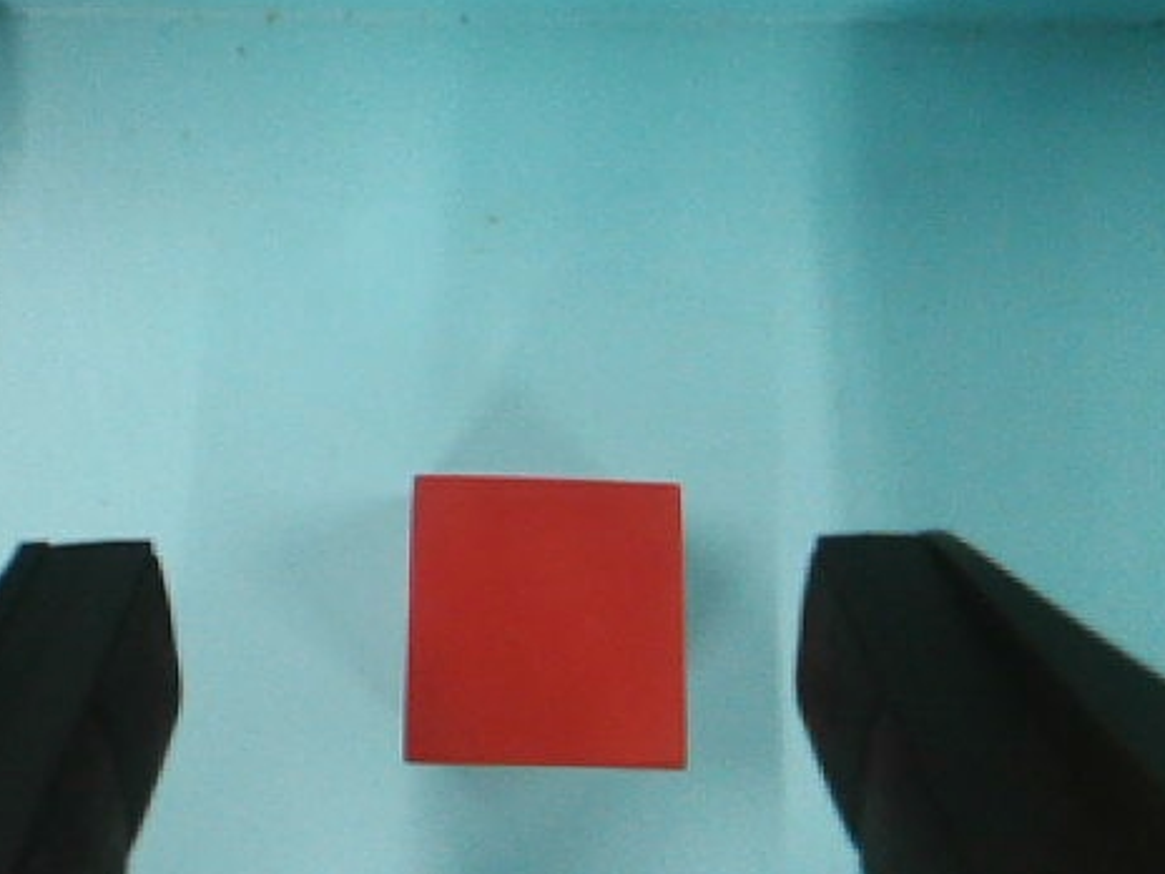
the red cube depth estimate: 16 centimetres
the red cube measured width: 3 centimetres
